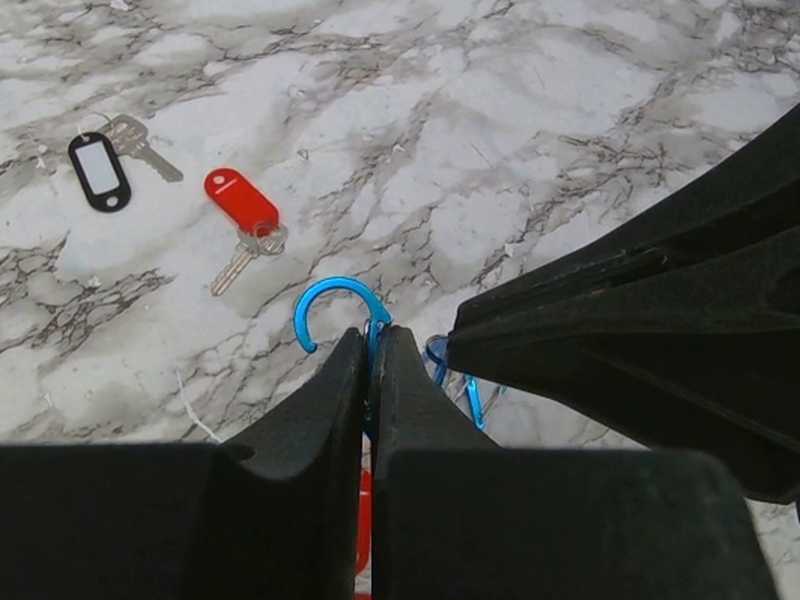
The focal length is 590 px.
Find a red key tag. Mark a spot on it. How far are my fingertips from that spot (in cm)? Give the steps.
Where the fingertips would meet: pixel (375, 341), depth ≈ 14.9 cm
Red key tag: pixel (233, 193), depth ≈ 32.4 cm
Forward = object depth - fingertip depth = 32.4 - 14.9 = 17.5 cm
Right of the fingertips ≈ -8.6 cm
Down from the fingertips ≈ -6.0 cm
Straight-line distance = √(forward² + right² + down²) = √(17.5² + (-8.6)² + (-6.0)²) = 20.4 cm
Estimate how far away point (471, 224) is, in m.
0.350
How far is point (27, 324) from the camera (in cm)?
27.9
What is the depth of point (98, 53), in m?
0.344
